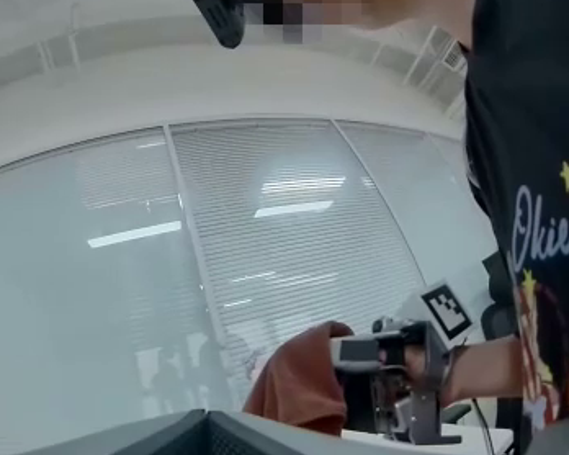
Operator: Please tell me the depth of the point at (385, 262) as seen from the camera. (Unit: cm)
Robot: It's about 130.3 cm away.
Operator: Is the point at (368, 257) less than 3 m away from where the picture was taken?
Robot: yes
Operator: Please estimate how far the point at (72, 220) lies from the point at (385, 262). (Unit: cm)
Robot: roughly 155.7 cm
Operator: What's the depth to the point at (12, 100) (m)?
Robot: About 1.196 m from the camera.
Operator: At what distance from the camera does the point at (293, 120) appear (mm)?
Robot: I'd estimate 1702 mm.
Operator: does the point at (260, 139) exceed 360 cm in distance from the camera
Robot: no
